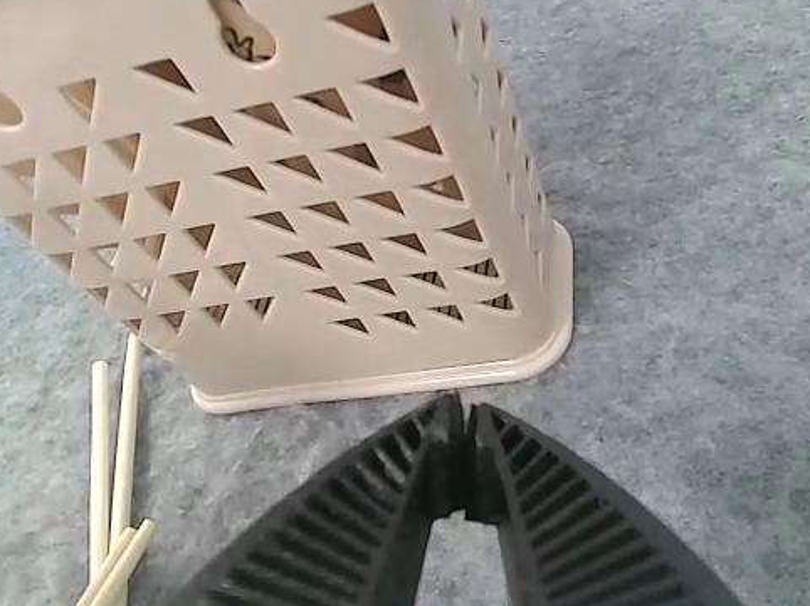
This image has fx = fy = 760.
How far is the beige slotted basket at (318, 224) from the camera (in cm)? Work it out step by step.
Physical size: about 13.9 cm
Edge pixels: (30, 241), (510, 92)
Size in pixels = sqrt((510 - 30)^2 + (241 - 92)^2) = 503 px
Depth = focal length * physical size / size in pixels = 760 * 13.9 / 503 = 21.0 cm
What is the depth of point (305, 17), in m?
0.16
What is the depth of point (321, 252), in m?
0.21
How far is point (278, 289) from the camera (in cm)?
22.1
